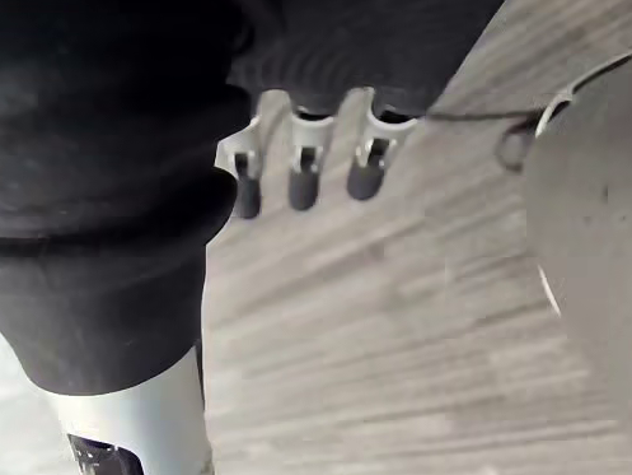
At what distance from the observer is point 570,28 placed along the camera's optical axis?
0.509m

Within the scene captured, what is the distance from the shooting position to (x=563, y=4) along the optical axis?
0.507 m

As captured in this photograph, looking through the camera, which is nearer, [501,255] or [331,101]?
[331,101]

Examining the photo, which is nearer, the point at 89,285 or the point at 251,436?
the point at 89,285

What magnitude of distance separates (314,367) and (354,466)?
192 millimetres

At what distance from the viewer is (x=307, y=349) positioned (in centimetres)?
72.9

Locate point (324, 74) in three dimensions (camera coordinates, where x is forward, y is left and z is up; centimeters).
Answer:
(9.0, -0.2, 3.7)

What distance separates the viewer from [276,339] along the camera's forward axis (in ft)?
2.497

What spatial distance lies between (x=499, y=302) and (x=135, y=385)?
592mm

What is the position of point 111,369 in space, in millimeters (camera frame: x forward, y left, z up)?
(57, 32, -21)

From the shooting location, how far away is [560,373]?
0.546 metres

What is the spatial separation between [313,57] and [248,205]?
0.082 meters

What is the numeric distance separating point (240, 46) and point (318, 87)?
3.4 centimetres

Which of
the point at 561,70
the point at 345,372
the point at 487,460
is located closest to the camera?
the point at 561,70

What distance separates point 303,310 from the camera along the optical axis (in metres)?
0.723

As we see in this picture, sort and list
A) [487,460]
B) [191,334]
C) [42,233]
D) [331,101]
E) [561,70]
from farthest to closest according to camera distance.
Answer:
1. [487,460]
2. [561,70]
3. [331,101]
4. [191,334]
5. [42,233]

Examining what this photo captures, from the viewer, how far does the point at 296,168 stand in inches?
6.78

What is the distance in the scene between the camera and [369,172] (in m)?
0.174

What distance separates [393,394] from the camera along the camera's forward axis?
659 mm

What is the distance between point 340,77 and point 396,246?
0.555m

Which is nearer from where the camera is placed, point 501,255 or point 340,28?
point 340,28

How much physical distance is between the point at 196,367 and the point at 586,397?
2.042ft

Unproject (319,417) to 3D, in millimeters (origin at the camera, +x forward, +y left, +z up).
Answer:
(734, -7, -347)
